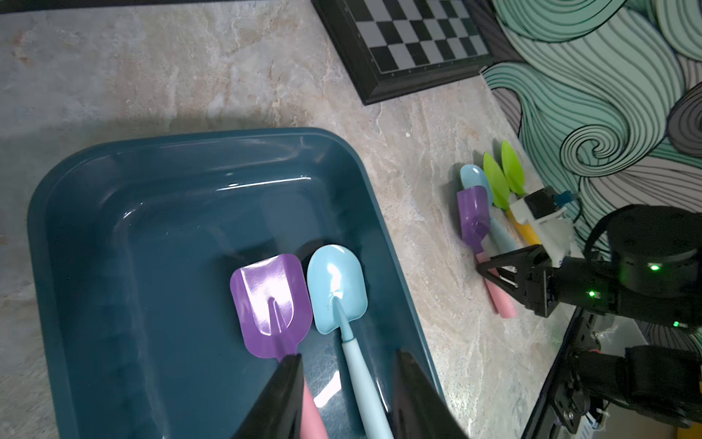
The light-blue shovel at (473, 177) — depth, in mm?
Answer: 419 millimeters
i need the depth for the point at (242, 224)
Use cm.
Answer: 25.3 centimeters
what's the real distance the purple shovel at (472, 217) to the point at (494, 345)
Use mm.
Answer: 182 millimeters
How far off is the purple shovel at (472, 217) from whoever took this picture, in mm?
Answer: 379 millimeters
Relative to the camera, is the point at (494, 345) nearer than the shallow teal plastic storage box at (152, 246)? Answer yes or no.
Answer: No
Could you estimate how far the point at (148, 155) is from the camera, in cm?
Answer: 18.7 centimeters
